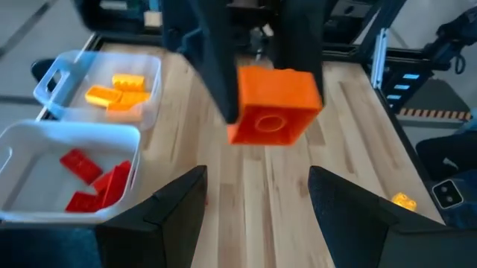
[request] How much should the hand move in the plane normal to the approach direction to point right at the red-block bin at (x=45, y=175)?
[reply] Move the gripper 33.0 centimetres to the left and 13.8 centimetres down.
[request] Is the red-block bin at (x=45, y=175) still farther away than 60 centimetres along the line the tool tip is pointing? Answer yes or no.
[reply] No
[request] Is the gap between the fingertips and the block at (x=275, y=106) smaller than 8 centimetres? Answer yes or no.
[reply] Yes
